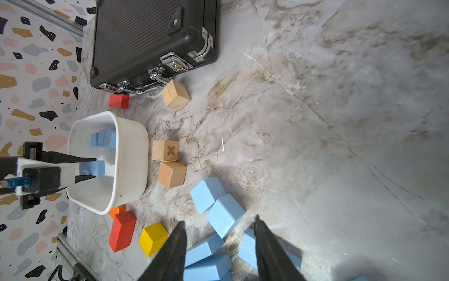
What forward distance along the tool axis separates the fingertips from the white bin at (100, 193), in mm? 201
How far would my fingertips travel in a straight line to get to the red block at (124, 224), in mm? 292
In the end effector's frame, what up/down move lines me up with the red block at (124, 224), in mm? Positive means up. -180
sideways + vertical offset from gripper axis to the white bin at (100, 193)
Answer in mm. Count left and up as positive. [+273, -172]
